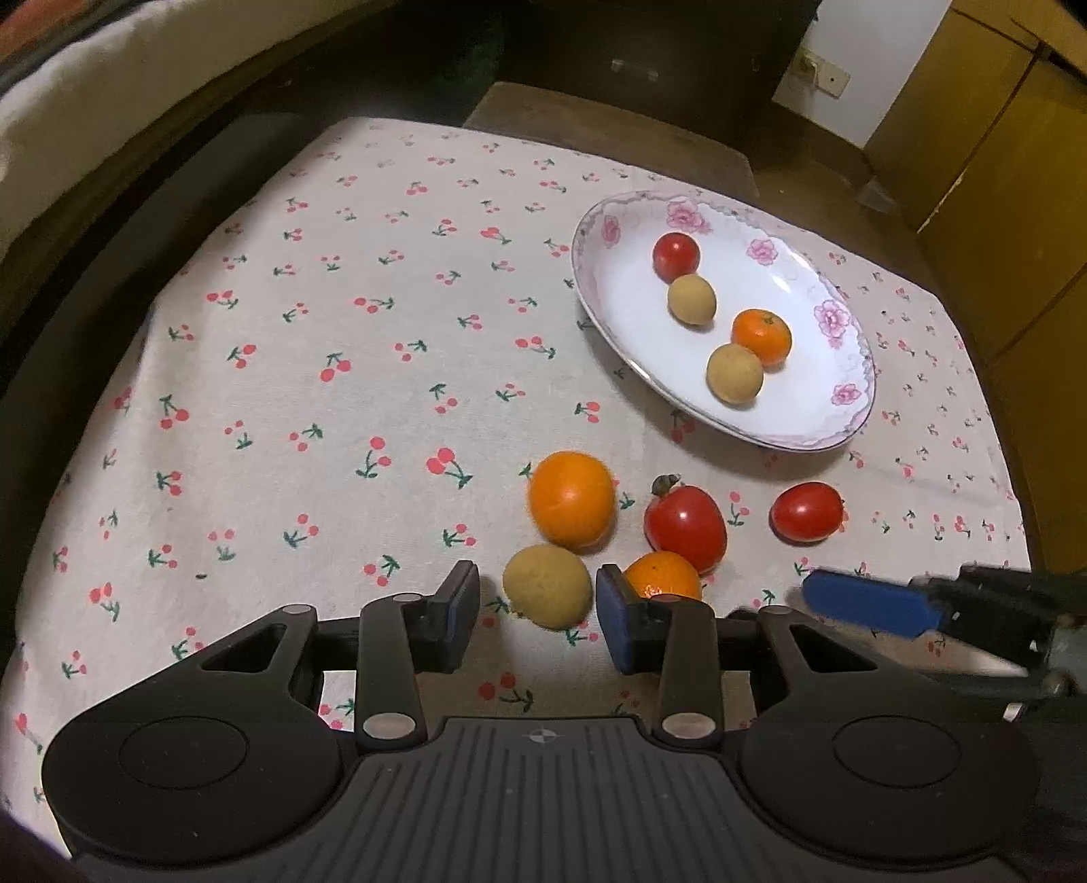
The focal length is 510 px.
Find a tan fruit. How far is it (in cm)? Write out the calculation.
Location: (547, 586)
Opposite edges: (531, 621), (567, 550)
Span in the image = sqrt((567 - 531)^2 + (621 - 550)^2) = 80 px
Real span: about 2.8 cm
Depth = focal length * real span / span in the image = 510 * 2.8 / 80 = 17.9 cm
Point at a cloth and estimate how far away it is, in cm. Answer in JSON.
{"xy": [286, 381], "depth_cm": 20.1}
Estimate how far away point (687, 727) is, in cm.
6.1
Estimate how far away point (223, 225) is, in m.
0.233
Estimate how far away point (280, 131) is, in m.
0.261
